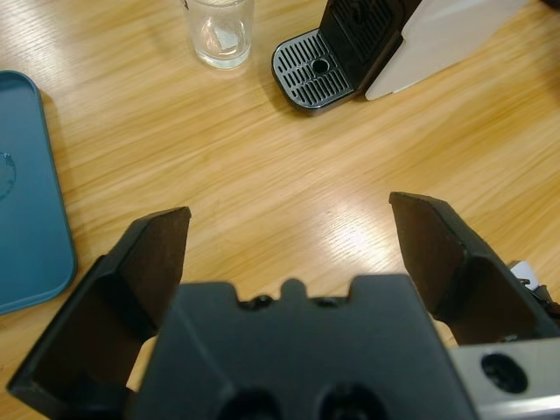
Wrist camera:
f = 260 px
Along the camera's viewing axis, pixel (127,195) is 0.270 m out.
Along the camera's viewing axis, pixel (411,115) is 0.334 m out.
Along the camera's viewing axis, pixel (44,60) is 0.268 m out.
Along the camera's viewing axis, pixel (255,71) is 0.306 m out.
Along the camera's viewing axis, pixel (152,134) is 0.280 m out.
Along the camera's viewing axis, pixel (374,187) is 0.316 m out.
